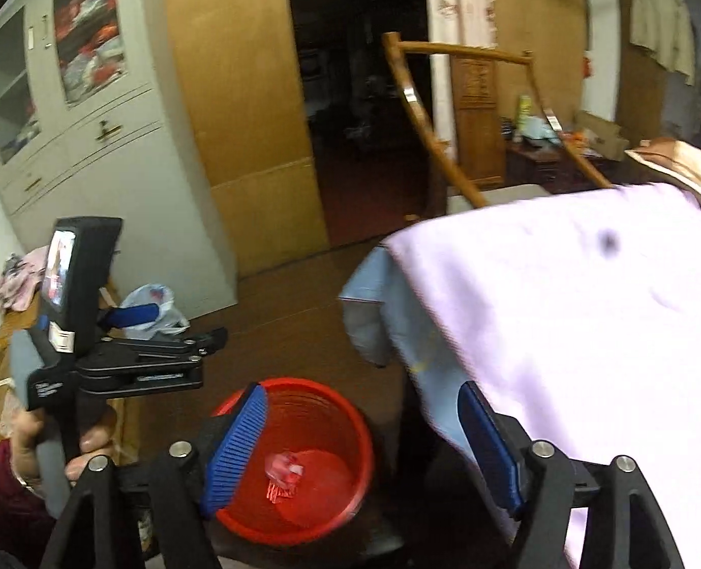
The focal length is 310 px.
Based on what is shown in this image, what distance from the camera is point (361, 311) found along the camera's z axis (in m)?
0.293

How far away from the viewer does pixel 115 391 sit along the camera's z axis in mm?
138

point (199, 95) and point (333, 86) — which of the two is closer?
point (199, 95)

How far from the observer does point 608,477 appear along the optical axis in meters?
0.050

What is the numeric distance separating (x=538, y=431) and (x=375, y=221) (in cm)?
184.8

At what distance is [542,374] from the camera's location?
0.145 metres

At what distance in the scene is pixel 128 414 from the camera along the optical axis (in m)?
0.857

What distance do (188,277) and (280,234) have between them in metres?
0.578

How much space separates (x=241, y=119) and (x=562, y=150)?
1.295 metres

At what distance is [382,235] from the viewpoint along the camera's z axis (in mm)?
1780

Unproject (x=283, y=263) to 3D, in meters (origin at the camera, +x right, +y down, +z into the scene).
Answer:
(-0.353, -0.114, 1.638)

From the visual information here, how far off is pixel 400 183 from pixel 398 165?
1.296 feet

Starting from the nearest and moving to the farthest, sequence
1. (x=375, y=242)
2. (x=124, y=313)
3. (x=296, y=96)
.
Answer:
(x=124, y=313)
(x=296, y=96)
(x=375, y=242)

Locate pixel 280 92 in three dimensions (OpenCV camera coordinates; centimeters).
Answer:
(-32.2, -87.2, 120.3)

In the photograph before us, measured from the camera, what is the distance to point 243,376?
1063 millimetres

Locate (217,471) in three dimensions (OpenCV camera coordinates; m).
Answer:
(-0.036, 0.048, 0.066)

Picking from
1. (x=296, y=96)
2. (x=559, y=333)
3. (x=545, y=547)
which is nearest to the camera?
(x=545, y=547)

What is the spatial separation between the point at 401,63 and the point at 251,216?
109.8cm

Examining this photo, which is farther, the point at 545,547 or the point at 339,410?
the point at 339,410

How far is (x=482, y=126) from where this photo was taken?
0.803 metres

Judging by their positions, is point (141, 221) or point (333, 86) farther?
point (333, 86)

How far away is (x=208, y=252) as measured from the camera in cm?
116.4

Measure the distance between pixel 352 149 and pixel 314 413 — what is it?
320.8cm
